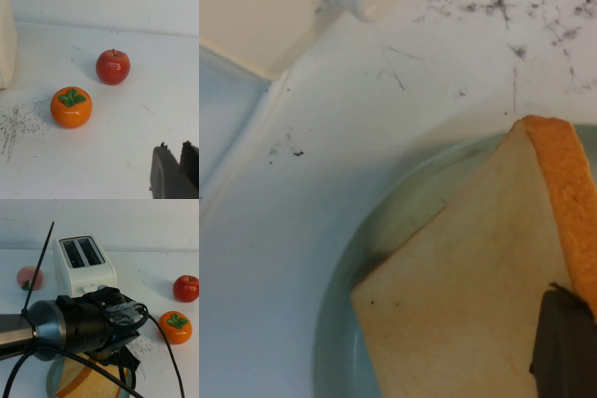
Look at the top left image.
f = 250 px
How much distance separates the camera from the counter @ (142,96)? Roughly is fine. 59cm
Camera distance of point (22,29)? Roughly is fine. 81cm
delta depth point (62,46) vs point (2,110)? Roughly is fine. 21cm
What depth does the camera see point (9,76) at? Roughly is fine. 54cm
